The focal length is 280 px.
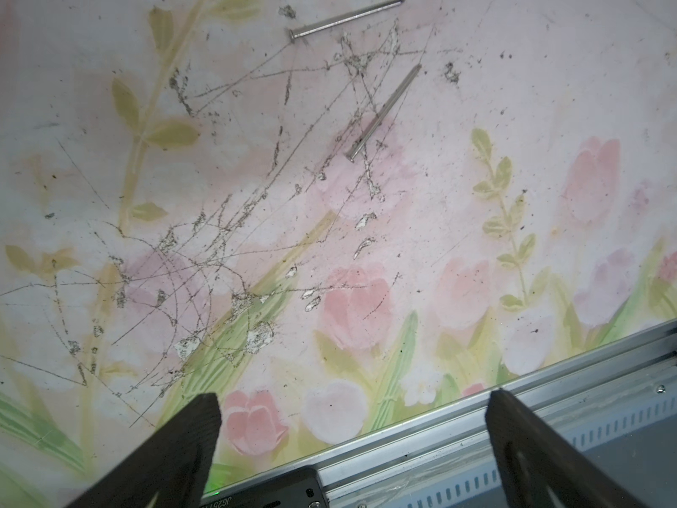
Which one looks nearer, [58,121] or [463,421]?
[58,121]

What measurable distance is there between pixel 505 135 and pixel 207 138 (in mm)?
210

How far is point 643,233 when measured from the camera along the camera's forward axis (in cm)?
25.0

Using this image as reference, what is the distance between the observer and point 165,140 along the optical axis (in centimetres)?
18.0

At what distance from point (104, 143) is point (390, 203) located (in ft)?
0.604

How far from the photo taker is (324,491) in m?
0.286

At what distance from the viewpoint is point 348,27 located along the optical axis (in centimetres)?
17.4

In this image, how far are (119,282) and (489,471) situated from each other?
15.36 inches

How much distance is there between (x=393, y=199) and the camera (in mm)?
210

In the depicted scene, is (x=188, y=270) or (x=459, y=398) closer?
(x=188, y=270)

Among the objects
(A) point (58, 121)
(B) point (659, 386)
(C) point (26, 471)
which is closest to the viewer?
(A) point (58, 121)

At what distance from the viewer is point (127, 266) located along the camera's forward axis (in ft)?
0.655

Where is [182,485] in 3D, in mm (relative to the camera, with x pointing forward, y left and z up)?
(84, 44, -61)

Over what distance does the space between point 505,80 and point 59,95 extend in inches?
11.02

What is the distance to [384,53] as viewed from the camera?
181 mm

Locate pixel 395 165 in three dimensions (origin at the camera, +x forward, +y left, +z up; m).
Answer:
(0.202, -0.041, 0.060)

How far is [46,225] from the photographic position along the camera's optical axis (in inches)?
7.32

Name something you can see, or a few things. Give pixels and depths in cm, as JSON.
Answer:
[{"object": "desktop", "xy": [524, 110], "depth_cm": 20.3}]
